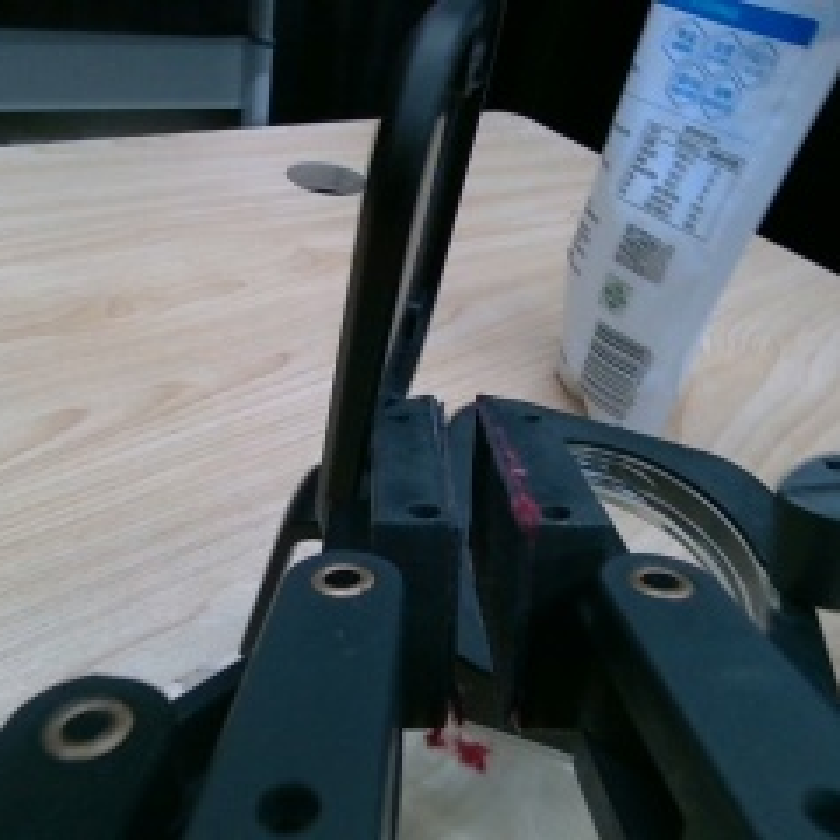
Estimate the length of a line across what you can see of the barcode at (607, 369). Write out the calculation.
Actual size ≈ 2.2 cm
Edge pixels: (588, 361), (639, 384)
Size in pixels = √((639 - 588)² + (384 - 361)²) = 56 px
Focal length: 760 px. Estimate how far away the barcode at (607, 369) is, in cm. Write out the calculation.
Distance from the camera = focal length × actual size / size in pixels = 760 × 2.2 / 56 = 29.9 cm
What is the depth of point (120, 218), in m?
0.378
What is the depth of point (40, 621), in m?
0.199
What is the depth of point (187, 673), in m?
0.195
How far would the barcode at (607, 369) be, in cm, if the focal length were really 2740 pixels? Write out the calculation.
Distance from the camera = focal length × actual size / size in pixels = 2740 × 2.2 / 56 = 107.6 cm
